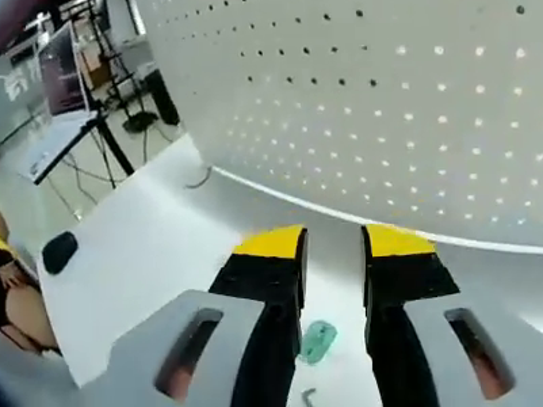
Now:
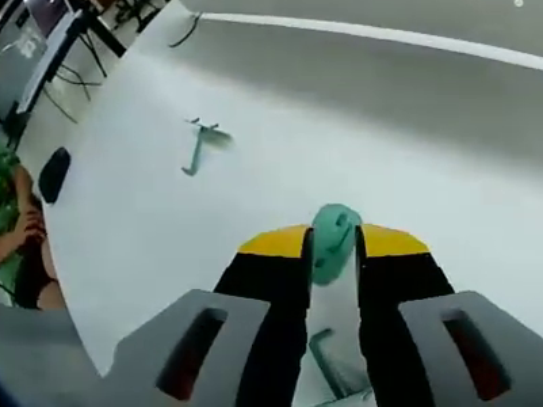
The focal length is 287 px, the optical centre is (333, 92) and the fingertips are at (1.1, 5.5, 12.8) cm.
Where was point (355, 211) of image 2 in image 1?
[334, 327]
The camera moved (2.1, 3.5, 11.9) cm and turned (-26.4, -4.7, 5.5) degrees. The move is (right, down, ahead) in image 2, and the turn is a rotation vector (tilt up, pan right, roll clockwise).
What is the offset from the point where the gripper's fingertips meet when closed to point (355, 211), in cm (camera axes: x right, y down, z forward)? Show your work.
Same point in image 1: (334, 327)
Lens distortion: too large to triangulate
Depth by eye ~ 14.5 cm
Right of the camera ~ 1.2 cm
Down from the camera ~ 6.4 cm
Offset = (right, down, depth) - fingertips = (1.2, 6.4, 14.5) - (1.1, 5.5, 12.8) = (0.1, 0.9, 1.7) cm
Would closing now pinch that exact spot? no
